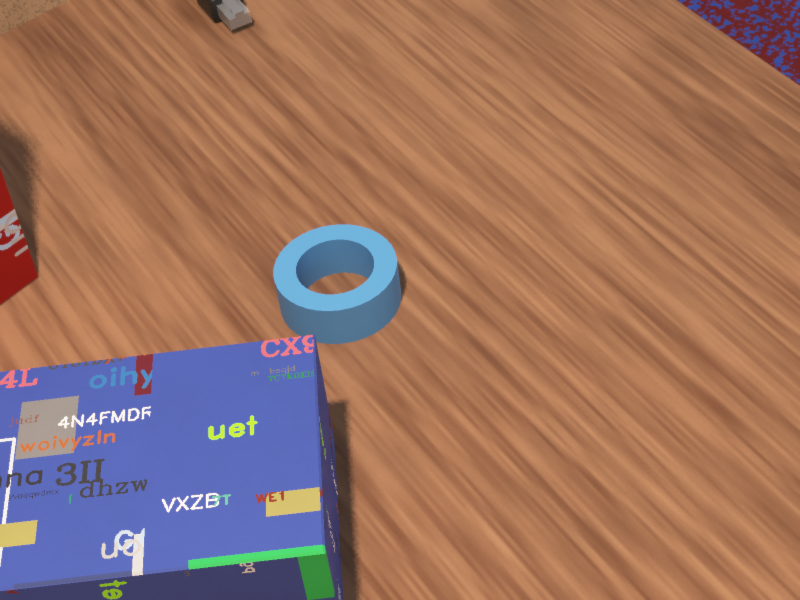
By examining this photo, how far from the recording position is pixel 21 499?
544 millimetres

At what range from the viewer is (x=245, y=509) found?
1.746ft

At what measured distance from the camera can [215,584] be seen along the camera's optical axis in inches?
20.67

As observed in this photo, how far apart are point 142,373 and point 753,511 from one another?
0.222m

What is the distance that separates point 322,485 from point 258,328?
0.475ft

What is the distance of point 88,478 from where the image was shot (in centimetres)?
54.8

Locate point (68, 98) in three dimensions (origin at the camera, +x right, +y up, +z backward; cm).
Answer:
(-16.0, 9.7, -79.4)

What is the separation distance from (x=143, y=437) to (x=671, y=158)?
0.284m

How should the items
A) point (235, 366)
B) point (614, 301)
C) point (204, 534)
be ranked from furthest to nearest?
point (614, 301) → point (235, 366) → point (204, 534)

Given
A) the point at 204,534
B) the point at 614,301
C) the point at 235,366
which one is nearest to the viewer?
the point at 204,534

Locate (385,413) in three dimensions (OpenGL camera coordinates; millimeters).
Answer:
(-6, -44, -632)

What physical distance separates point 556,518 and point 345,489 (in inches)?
3.11

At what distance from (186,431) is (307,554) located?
0.069m

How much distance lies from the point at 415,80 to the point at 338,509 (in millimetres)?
254

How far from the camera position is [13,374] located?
1.920 ft

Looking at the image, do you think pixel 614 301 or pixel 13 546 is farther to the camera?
pixel 614 301

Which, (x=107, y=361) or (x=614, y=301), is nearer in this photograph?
(x=107, y=361)

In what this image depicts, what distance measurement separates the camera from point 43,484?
548mm

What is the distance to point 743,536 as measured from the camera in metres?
0.576

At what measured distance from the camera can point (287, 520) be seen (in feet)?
1.730

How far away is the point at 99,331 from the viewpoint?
67.9cm

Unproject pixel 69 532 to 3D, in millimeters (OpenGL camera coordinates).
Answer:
(-107, -75, -532)

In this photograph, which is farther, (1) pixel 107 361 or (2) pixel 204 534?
(1) pixel 107 361
